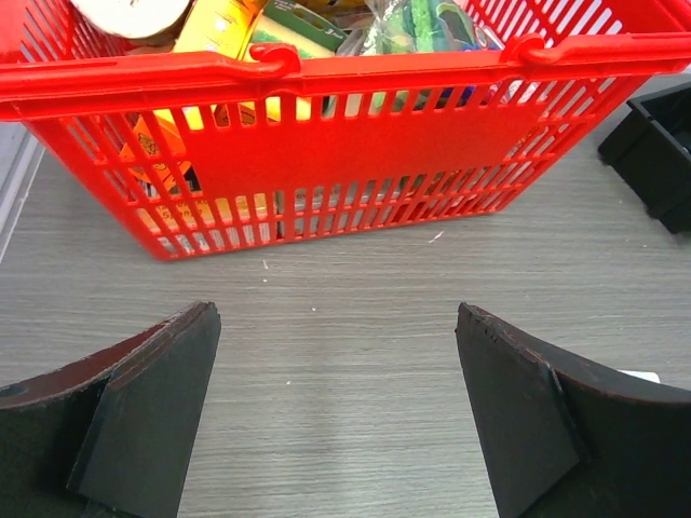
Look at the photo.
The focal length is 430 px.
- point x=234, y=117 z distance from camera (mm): 243
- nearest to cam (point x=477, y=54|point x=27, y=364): point x=477, y=54
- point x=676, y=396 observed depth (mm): 66
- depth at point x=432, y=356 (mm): 396
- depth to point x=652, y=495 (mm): 60
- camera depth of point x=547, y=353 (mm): 96
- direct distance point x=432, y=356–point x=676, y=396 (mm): 339
